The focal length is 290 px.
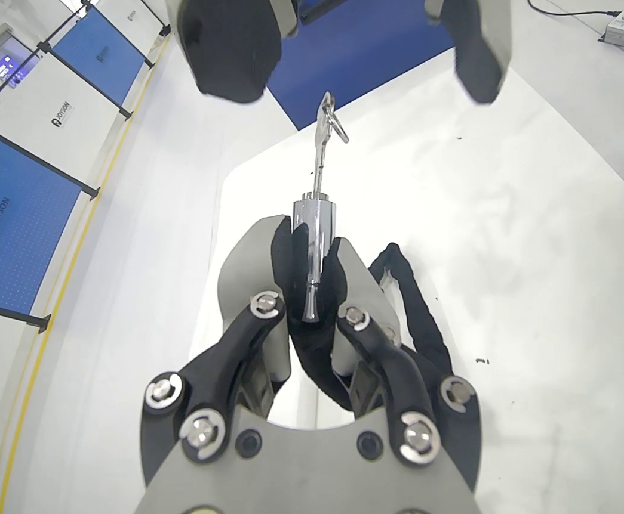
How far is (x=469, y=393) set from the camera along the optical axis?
0.074 meters

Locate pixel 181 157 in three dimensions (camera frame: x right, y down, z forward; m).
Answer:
(-1.077, -0.822, 2.292)

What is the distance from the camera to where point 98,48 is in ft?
11.325

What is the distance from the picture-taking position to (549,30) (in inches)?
43.25

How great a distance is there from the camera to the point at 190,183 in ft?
6.639

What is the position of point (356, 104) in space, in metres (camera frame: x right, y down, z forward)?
(0.089, -0.306, 0.556)

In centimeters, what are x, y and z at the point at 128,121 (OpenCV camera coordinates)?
(-242.1, -178.2, 357.7)

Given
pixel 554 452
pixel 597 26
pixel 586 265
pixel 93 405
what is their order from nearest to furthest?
1. pixel 554 452
2. pixel 586 265
3. pixel 597 26
4. pixel 93 405

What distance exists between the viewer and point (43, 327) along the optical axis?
224.7cm

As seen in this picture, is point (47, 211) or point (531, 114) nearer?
point (531, 114)

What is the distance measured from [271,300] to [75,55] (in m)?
4.849

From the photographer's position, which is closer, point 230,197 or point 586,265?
point 586,265

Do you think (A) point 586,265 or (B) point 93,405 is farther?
(B) point 93,405

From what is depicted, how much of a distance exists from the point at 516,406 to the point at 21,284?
325.0cm

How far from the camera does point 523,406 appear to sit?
10.11 inches

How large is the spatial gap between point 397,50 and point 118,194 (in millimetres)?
2891

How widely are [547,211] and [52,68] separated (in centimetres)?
451.0

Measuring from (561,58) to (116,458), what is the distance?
2603 mm

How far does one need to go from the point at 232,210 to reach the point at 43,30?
655.8 cm

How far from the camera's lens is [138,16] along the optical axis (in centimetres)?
431.5

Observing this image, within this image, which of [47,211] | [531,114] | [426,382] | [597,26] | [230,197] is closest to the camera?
[426,382]

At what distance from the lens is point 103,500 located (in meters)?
1.246

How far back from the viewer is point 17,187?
2325mm
